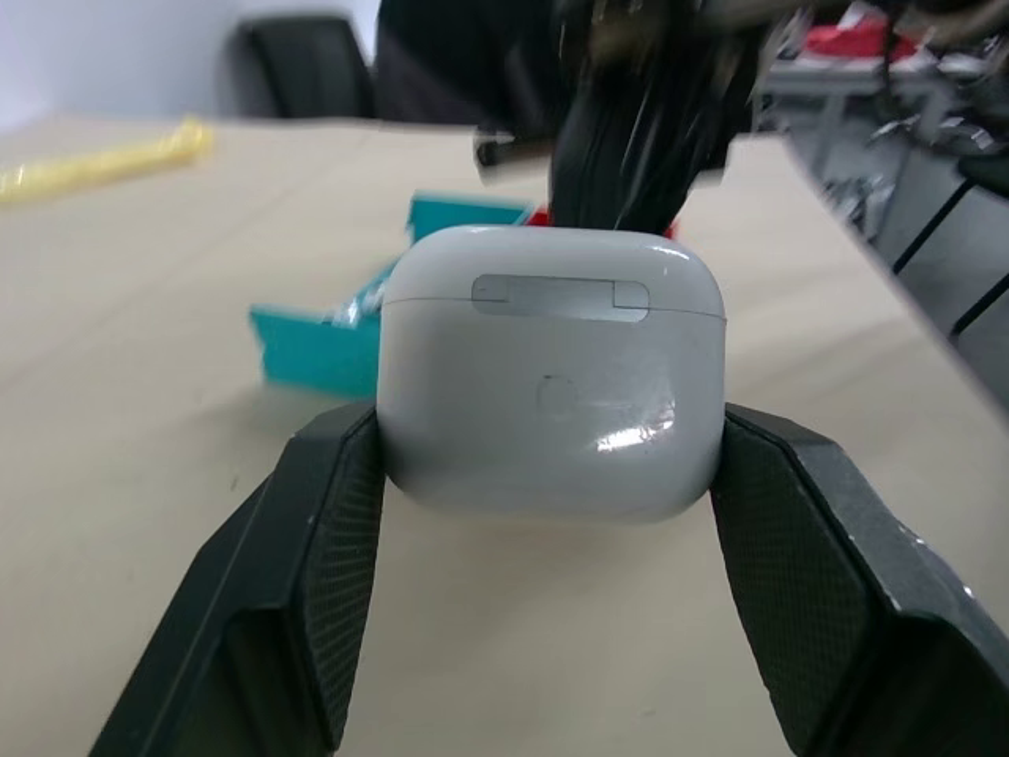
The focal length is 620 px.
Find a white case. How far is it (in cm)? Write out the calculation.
Pixel: (552, 363)
Endpoints: (381, 363), (722, 380)
Span in the image = sqrt((722 - 381)^2 + (380 - 363)^2) = 341 px
Actual span ≈ 5.0 cm
Distance from the camera = focal length * actual span / span in the image = 620 * 5.0 / 341 = 9.1 cm
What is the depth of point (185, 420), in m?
0.272
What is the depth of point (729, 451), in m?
0.094
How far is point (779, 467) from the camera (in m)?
0.078
